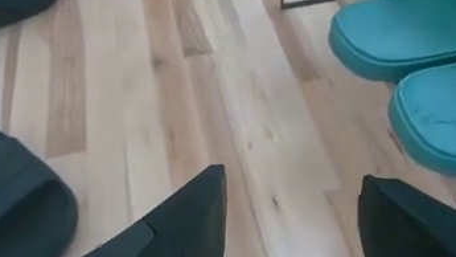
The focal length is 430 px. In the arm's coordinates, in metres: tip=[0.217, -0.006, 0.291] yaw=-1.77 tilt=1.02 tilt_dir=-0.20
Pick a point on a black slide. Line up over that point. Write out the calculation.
Black slide: pixel (1, 195)
Where the gripper would land: below the image
Gap right in the image ≈ -0.242 m
Gap up in the image ≈ 0.124 m
Image right, in the arm's axes = (cos(yaw), sin(yaw)) = (cos(-1.77), sin(-1.77)) = (-0.198, -0.980)
Image up, in the arm's axes = (-sin(yaw), cos(yaw)) = (0.980, -0.198)
Move = gap right · image right + gap up · image up = -0.242 · (-0.198, -0.980) + 0.124 · (0.980, -0.198) = (0.169, 0.213) m
Goal = tip + move = (0.217, -0.006) + (0.169, 0.213) = (0.386, 0.207) m
Distance to move = √(0.169² + 0.213²) = 0.272 m
Lined up before the move (within 0.02 m)? 0.272 ≥ 0.02, so no
